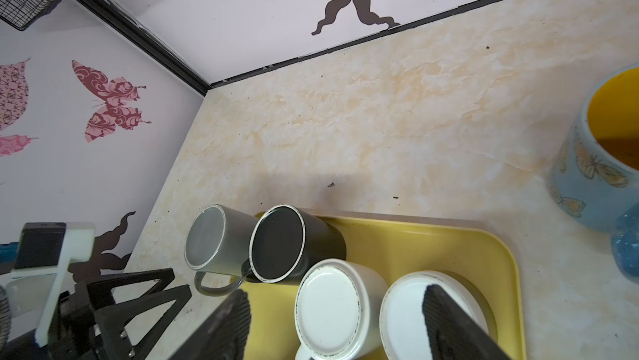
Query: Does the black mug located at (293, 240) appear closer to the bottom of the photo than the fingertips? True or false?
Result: False.
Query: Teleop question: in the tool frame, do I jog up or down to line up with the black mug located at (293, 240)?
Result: Down.
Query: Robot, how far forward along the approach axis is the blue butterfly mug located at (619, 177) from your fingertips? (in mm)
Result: 68 millimeters.
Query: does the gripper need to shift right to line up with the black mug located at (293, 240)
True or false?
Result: False.
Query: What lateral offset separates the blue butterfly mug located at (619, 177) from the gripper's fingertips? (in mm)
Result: Right: 182 millimeters.
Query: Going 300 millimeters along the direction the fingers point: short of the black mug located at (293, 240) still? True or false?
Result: False.
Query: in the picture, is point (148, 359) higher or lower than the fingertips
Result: Lower.
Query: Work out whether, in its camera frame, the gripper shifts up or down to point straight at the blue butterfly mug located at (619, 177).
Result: Up.
